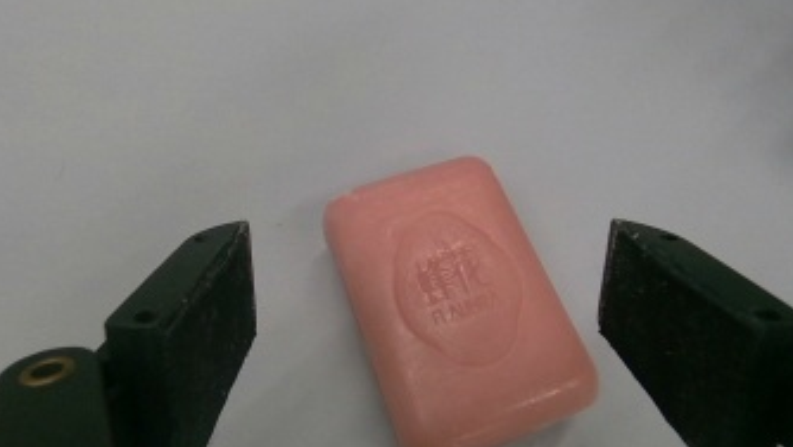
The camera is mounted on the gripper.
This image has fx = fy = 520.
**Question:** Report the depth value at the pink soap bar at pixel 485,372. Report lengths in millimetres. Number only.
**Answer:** 125

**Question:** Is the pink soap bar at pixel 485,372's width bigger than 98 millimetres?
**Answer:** no

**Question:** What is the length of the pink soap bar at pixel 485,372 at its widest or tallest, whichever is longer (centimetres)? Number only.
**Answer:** 7.3

